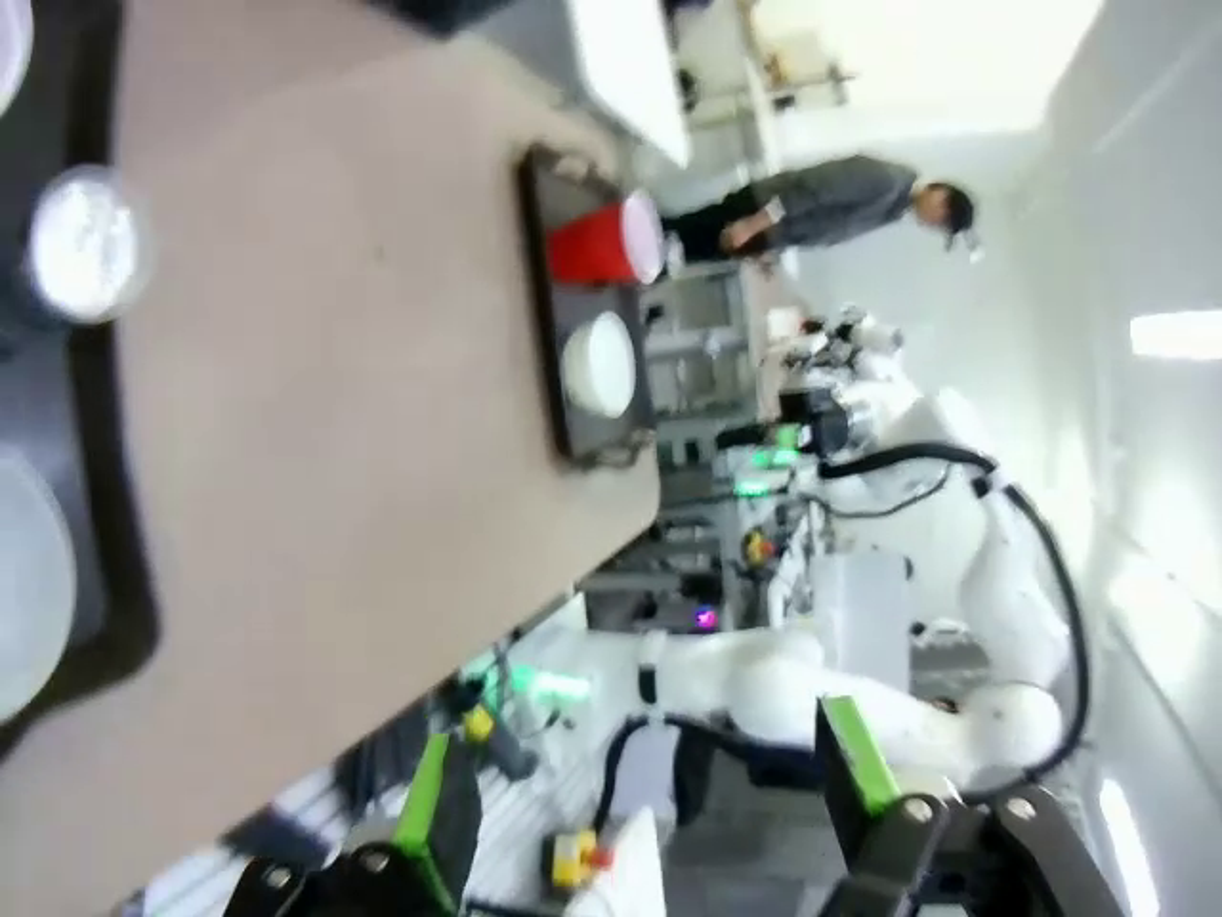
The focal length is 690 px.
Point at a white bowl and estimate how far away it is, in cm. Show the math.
Location: (596, 362)
Endpoints: (598, 316), (598, 415)
Apparent size = 415 − 316 = 99 px
Actual size ≈ 11.2 cm
Distance = focal length × actual size ÷ apparent size = 690 × 11.2 ÷ 99 = 78.1 cm
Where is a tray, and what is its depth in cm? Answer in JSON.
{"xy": [562, 186], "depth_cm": 81.0}
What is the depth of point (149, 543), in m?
0.31
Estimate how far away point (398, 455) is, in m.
0.52
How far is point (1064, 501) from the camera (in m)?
4.17
